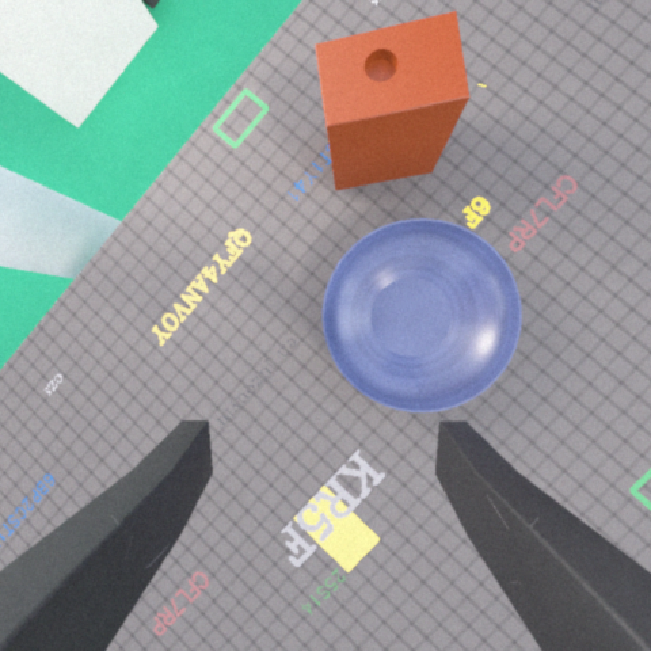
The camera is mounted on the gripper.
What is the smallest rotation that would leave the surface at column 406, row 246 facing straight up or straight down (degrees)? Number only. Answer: 39
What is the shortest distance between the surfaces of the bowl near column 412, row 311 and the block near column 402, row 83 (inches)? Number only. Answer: 1.4
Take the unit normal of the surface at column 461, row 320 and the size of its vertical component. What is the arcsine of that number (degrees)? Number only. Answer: 64
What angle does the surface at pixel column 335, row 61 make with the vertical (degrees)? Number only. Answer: 90
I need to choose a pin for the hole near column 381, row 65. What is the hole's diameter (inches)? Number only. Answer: 0.6
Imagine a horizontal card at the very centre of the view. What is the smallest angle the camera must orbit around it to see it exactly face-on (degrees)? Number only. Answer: 5
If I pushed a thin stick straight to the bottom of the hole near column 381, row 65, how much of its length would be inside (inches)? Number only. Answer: 0.2
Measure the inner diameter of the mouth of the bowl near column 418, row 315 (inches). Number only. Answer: 4.1
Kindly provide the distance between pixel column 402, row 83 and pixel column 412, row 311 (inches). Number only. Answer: 4.6
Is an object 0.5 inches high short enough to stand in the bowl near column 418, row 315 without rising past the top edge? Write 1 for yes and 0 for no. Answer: 1
